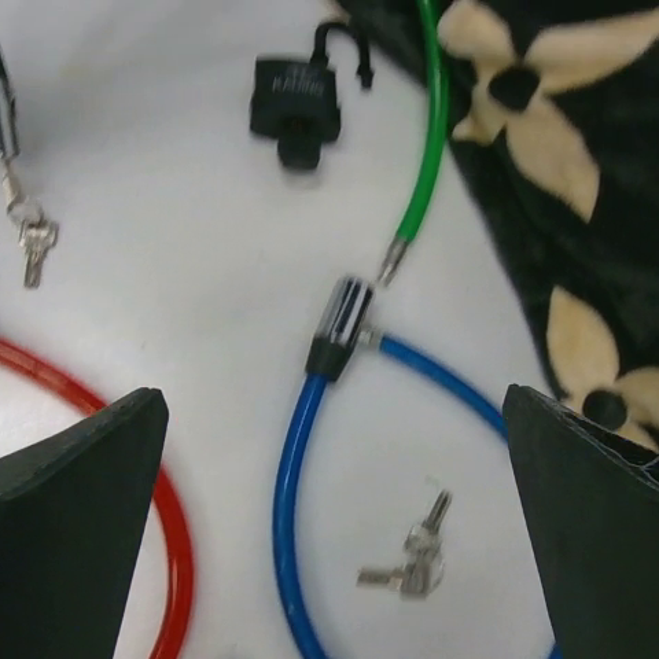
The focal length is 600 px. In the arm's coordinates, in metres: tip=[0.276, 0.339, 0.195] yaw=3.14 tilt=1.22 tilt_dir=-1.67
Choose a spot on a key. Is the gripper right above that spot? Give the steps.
Key: pixel (37, 232)
Where the gripper would land: (254, 467)
Gap right in the image ~ -0.125 m
Gap up in the image ~ 0.125 m
Image right, in the arm's axes = (cos(yaw), sin(yaw)) = (cos(3.14), sin(3.14)) = (-1.000, 0.002)
Image up, in the arm's axes = (-sin(yaw), cos(yaw)) = (-0.002, -1.000)
Move = gap right * image right + gap up * image up = -0.125 * (-1.000, 0.002) + 0.125 * (-0.002, -1.000) = (0.125, -0.125) m
New position = tip + move = (0.276, 0.339) + (0.125, -0.125) = (0.401, 0.214) m
Length of the move = sqrt(0.125**2 + (-0.125)**2) = 0.177 m
Lined up (within 0.02 m)? 0.177 >= 0.02, so no
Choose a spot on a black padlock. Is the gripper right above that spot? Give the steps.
Black padlock: pixel (297, 99)
Where the gripper would land: (254, 467)
Gap right in the image ~ 0.014 m
Gap up in the image ~ 0.216 m
Image right, in the arm's axes = (cos(yaw), sin(yaw)) = (cos(3.14), sin(3.14)) = (-1.000, 0.002)
Image up, in the arm's axes = (-sin(yaw), cos(yaw)) = (-0.002, -1.000)
Move = gap right * image right + gap up * image up = 0.014 * (-1.000, 0.002) + 0.216 * (-0.002, -1.000) = (-0.014, -0.216) m
New position = tip + move = (0.276, 0.339) + (-0.014, -0.216) = (0.262, 0.123) m
Length of the move = sqrt((-0.014)**2 + (-0.216)**2) = 0.216 m
Lined up (within 0.02 m)? 0.216 >= 0.02, so no
